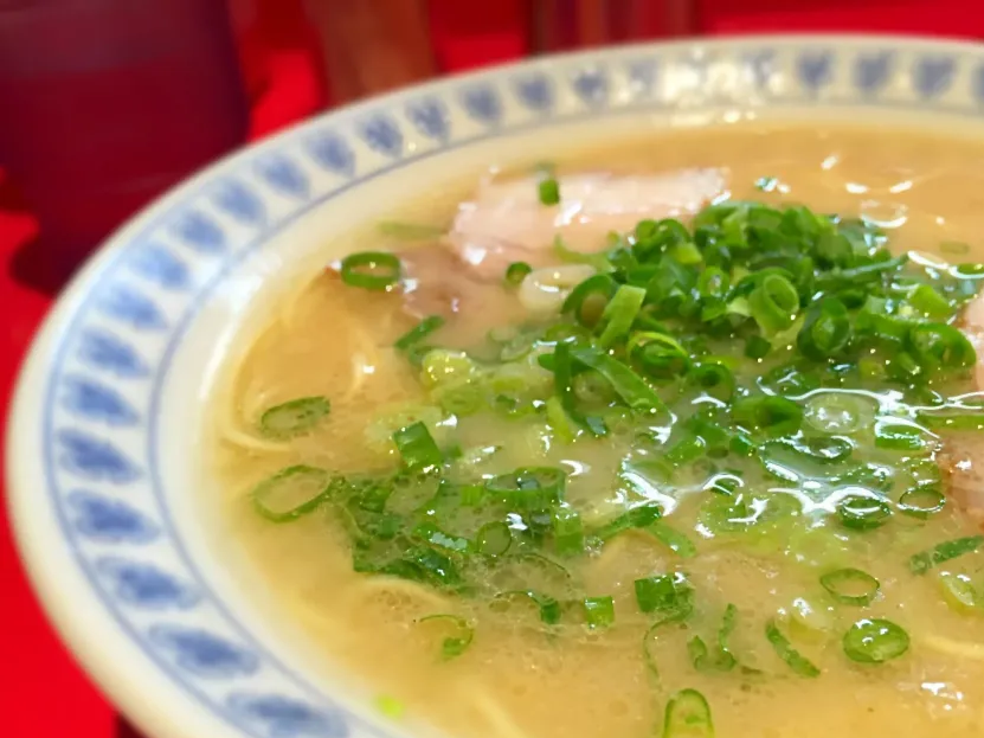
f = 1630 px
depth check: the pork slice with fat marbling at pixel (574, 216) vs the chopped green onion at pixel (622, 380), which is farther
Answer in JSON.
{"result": "pork slice with fat marbling"}
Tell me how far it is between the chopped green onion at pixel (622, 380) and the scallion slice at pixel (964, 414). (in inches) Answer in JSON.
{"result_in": 2.0}
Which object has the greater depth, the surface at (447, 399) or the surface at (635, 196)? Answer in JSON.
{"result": "surface at (635, 196)"}
